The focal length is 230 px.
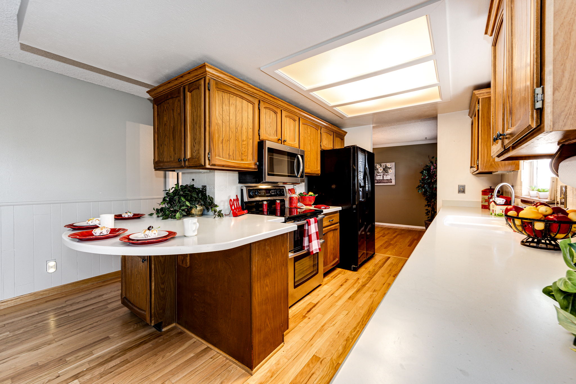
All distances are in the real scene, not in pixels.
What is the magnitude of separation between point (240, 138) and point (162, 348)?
1.83 metres

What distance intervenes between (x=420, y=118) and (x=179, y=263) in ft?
13.0

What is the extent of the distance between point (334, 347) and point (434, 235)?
1074mm

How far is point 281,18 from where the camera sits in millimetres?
1543

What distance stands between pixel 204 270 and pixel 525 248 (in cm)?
190

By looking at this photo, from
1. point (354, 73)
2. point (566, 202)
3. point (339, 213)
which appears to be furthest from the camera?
point (339, 213)

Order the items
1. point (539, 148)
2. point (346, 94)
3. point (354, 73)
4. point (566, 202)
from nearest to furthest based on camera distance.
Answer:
point (539, 148) < point (566, 202) < point (354, 73) < point (346, 94)

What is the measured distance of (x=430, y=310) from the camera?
0.57 m

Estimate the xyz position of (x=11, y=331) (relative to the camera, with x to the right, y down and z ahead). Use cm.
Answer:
(-230, 116, 192)

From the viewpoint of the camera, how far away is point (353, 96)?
2881 mm

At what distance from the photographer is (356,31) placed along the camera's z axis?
5.45 ft

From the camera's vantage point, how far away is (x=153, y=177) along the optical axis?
342 centimetres

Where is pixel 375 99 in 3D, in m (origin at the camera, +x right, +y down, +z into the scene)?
(1.10, -1.16, 2.89)

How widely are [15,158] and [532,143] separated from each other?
3889mm

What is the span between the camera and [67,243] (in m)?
1.29

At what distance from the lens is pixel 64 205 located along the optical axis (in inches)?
104

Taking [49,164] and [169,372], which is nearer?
[169,372]

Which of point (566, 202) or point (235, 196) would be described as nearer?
point (566, 202)

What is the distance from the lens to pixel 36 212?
2.49 m

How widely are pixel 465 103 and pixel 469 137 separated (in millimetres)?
526

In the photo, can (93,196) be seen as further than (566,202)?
Yes

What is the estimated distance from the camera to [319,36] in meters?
1.73

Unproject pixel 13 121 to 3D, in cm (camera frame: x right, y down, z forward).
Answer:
(-279, -71, 235)
